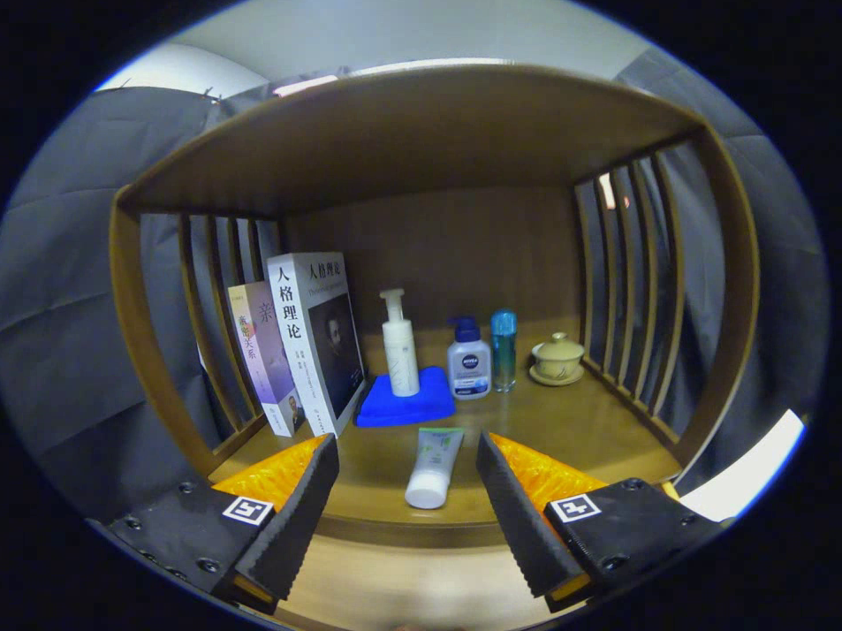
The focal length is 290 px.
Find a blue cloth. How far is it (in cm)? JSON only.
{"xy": [387, 411], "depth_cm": 36.9}
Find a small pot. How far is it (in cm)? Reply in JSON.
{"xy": [556, 368], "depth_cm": 39.0}
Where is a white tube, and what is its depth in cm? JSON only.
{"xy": [437, 439], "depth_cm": 29.9}
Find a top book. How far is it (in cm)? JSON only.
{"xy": [304, 274], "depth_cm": 31.1}
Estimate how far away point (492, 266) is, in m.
0.464
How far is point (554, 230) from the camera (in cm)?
43.1
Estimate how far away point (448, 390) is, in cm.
41.5
